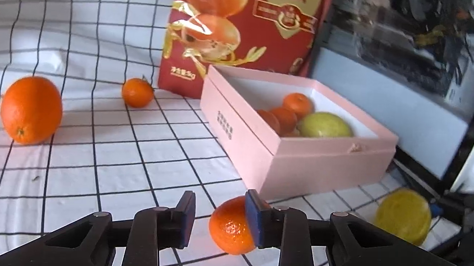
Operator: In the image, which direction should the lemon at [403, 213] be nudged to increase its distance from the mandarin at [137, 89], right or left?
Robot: right
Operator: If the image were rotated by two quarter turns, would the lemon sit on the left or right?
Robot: left
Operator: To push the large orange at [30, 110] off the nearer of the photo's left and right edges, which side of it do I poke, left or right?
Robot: right
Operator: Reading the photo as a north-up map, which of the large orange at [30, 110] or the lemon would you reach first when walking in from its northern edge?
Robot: the large orange
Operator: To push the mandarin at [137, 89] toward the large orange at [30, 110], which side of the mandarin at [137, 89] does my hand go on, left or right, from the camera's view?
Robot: right
